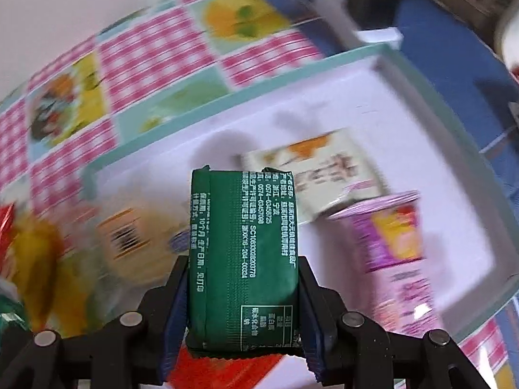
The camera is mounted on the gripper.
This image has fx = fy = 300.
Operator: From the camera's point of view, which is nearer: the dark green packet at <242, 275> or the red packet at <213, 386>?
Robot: the dark green packet
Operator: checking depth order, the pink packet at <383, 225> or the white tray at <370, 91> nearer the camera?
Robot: the pink packet
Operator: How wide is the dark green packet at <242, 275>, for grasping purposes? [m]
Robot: about 0.039 metres
